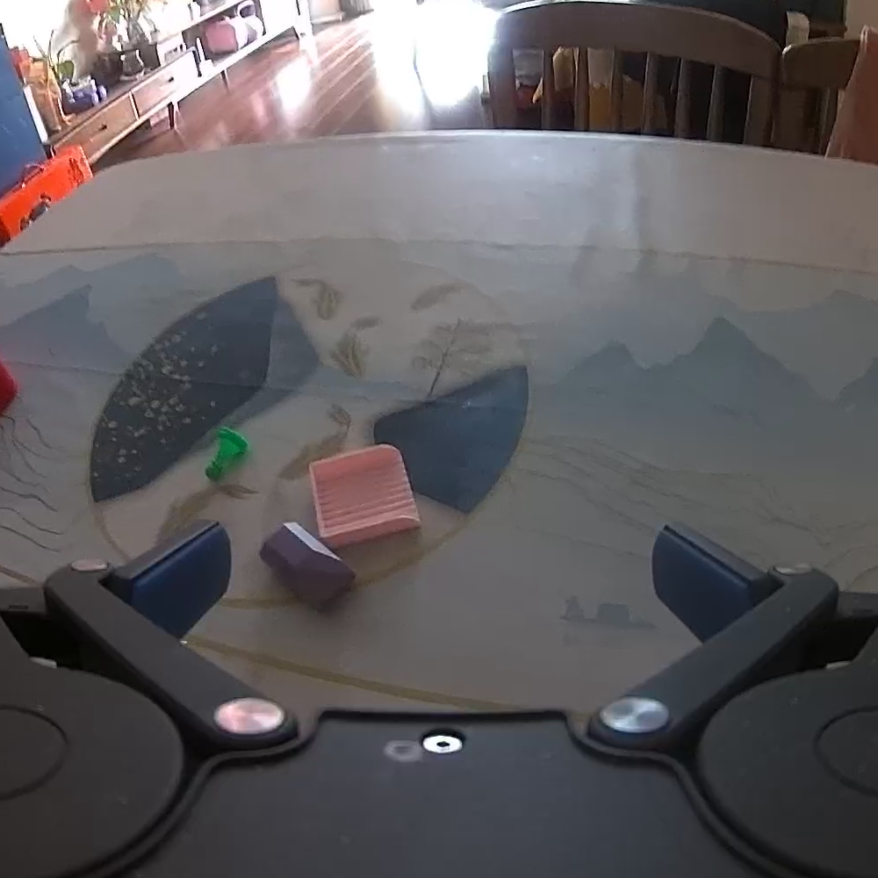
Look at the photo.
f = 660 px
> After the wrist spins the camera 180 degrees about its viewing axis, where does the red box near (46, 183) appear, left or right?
right
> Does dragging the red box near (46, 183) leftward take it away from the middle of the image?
yes
